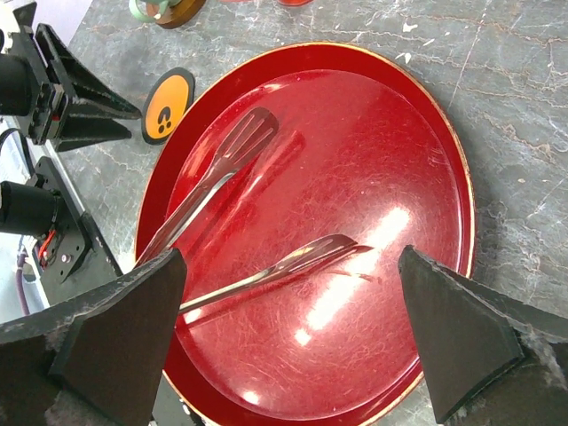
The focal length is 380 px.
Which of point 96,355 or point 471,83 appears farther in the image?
point 471,83

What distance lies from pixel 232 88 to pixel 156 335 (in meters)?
0.283

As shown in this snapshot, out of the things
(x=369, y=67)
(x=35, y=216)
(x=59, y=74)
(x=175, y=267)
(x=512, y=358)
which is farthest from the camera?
(x=35, y=216)

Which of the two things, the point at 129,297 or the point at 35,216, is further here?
the point at 35,216

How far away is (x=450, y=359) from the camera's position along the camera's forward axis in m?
0.100

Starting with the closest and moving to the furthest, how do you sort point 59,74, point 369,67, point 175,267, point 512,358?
point 512,358, point 175,267, point 369,67, point 59,74

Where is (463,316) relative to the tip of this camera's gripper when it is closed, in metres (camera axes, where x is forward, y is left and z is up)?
(-0.058, -0.041, -0.008)

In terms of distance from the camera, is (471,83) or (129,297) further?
(471,83)

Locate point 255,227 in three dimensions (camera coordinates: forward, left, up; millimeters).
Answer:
(327, 24, -12)

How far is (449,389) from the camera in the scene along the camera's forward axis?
0.100 meters

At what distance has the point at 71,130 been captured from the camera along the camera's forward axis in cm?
40.3

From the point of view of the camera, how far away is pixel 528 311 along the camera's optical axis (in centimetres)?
8.4

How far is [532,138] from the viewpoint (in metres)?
0.226

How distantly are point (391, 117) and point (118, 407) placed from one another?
0.247 metres

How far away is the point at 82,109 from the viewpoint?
1.203ft

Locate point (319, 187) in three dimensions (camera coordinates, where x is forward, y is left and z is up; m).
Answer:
(0.300, -0.028, 0.020)

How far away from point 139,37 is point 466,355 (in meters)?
0.529

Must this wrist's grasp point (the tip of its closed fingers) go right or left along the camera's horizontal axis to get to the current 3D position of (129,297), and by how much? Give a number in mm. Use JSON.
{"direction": "left", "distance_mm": 43}

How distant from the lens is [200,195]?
330 mm

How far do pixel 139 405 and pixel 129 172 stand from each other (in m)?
0.383

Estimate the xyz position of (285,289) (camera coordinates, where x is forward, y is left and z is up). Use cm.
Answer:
(29.9, -0.1, -6.0)

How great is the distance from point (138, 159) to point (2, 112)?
130mm

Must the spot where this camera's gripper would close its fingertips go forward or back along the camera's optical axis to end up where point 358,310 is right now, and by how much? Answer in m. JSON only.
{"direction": "forward", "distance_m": 0.114}

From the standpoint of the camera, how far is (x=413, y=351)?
23.8 cm

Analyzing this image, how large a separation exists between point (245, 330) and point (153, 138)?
0.802 ft

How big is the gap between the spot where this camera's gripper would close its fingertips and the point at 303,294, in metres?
0.147

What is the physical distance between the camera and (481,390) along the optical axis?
0.271ft
